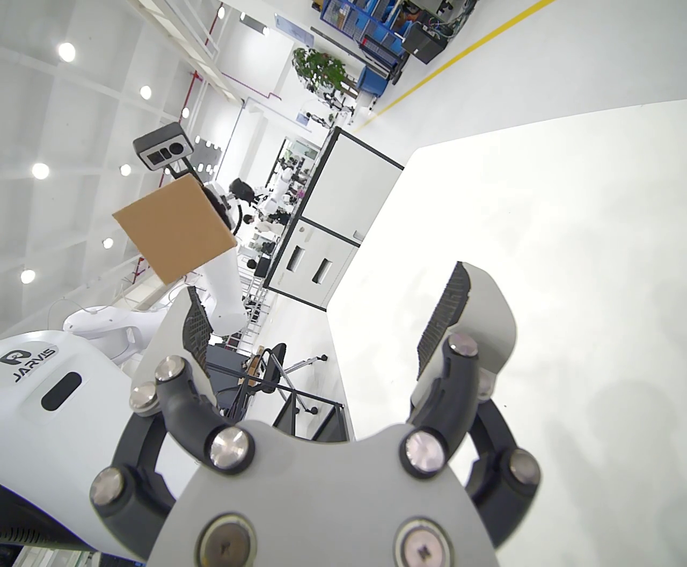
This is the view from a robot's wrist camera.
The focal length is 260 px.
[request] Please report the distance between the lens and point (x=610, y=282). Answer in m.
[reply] 0.210 metres.
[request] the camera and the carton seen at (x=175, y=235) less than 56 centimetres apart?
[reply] Yes.
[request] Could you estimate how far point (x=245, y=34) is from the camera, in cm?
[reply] The camera is 471.3 centimetres from point (x=245, y=34).
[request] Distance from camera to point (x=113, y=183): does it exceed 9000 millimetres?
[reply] No.
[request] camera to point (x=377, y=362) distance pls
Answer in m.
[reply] Close to 0.496 metres.
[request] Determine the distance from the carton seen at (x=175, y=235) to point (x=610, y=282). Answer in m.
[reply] ~0.403 metres
